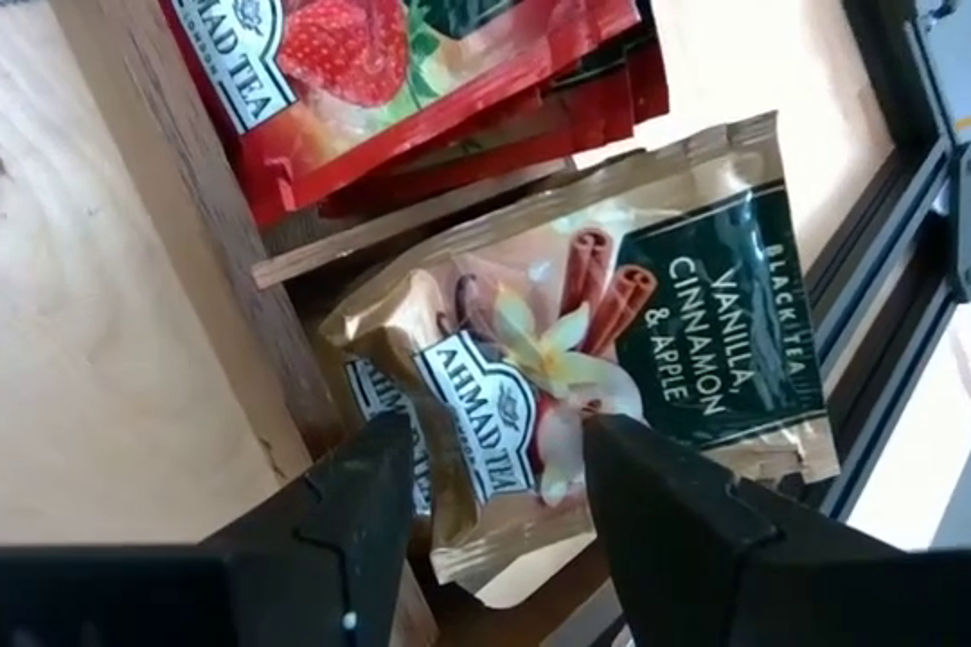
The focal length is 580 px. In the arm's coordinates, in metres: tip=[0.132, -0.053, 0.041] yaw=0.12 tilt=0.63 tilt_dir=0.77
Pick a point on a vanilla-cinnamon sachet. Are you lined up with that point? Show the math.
Vanilla-cinnamon sachet: at (603, 351)
Where the gripper would land, going straight down: (497, 424)
Gap right in the picture ≈ 0.011 m
Gap up in the picture ≈ 0.014 m
Picture right, in the arm's axes = (cos(yaw), sin(yaw)) = (cos(0.12), sin(0.12)) = (0.993, 0.120)
Picture up, in the arm's axes = (-sin(yaw), cos(yaw)) = (-0.120, 0.993)
Move = gap right × picture right + gap up × picture up = 0.011 × (0.993, 0.120) + 0.014 × (-0.120, 0.993) = (0.009, 0.015) m
Goal = tip + move = (0.132, -0.053) + (0.009, 0.015) = (0.141, -0.038) m
Length of the move = √(0.009² + 0.015²) = 0.017 m
Lined up (within 0.02 m)? 0.017 < 0.02, so yes
